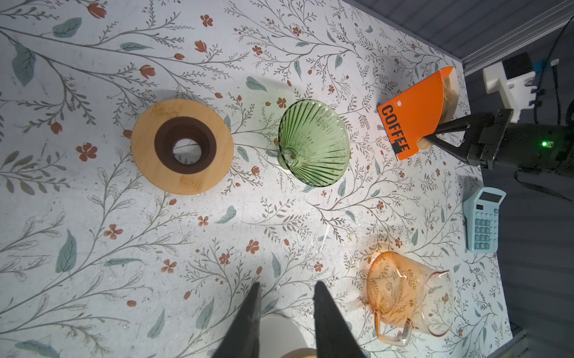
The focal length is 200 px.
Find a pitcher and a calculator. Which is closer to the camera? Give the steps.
Pitcher: at (409, 290), depth ≈ 29.4 cm
Calculator: at (481, 205), depth ≈ 47.7 cm
Compare the depths: 29.4 < 47.7
Answer: pitcher
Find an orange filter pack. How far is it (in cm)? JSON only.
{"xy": [411, 115], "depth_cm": 36.1}
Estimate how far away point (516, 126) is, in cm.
26.8
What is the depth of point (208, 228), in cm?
24.0
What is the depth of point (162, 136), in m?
0.21
